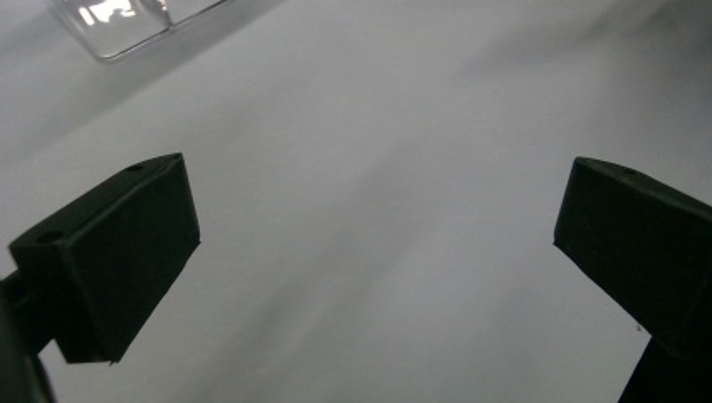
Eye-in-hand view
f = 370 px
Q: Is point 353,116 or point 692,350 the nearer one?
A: point 692,350
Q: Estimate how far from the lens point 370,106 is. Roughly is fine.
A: 204 millimetres
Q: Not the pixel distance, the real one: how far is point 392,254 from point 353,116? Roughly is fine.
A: 79 millimetres
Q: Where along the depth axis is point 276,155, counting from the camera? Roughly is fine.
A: 186 millimetres
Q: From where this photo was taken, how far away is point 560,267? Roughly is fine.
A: 178 millimetres
